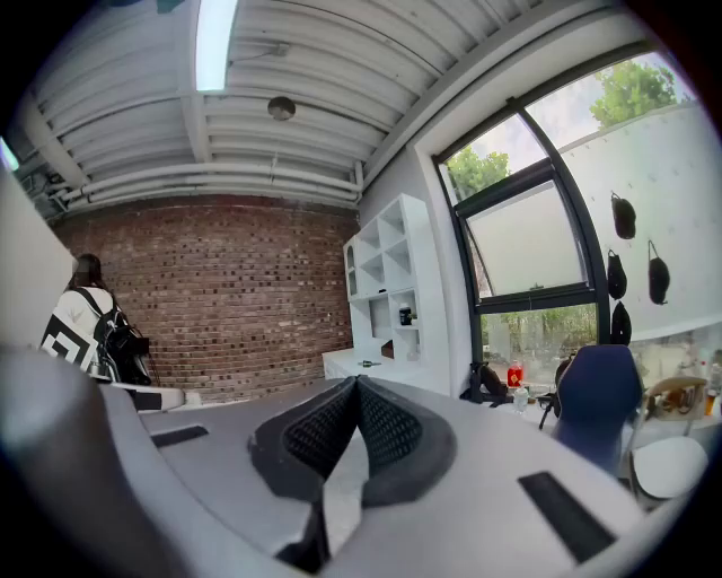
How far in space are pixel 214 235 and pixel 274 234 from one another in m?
0.616

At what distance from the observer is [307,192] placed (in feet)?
5.553

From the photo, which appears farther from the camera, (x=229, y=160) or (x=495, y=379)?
(x=229, y=160)

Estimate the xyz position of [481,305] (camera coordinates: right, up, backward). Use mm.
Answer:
(923, -102, -1138)

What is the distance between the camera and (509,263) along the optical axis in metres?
1.026

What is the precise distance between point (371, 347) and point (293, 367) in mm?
813

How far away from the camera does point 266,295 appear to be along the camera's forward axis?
154.2cm

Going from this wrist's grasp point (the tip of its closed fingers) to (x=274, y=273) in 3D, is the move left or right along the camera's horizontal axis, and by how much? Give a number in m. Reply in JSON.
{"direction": "left", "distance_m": 0.848}

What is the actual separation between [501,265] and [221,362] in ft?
8.240

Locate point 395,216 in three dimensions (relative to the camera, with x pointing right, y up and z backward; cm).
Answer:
(28.2, 60.3, -127.5)

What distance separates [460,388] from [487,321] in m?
0.562

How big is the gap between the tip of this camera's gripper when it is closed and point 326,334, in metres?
1.751

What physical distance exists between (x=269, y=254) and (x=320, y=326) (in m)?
0.923

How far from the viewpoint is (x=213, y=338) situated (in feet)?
4.102

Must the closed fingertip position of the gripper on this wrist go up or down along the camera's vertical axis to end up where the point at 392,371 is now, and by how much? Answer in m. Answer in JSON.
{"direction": "down", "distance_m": 0.426}

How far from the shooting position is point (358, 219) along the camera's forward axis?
2178 mm

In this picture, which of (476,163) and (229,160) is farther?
(229,160)

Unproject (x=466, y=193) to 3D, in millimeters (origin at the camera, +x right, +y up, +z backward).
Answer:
(926, 856, -1222)

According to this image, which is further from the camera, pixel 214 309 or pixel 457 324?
pixel 214 309

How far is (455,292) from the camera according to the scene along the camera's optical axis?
1146 mm

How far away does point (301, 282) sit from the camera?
1.727 meters

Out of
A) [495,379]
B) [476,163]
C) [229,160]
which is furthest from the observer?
[229,160]

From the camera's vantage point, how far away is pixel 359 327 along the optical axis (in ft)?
5.947

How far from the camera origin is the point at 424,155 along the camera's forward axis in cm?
131.3

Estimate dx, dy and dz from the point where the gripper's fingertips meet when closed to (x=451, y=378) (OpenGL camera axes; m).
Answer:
(0.657, -0.561, -0.939)

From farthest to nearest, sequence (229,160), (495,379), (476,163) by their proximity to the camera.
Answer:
(229,160), (476,163), (495,379)

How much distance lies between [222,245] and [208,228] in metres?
0.254
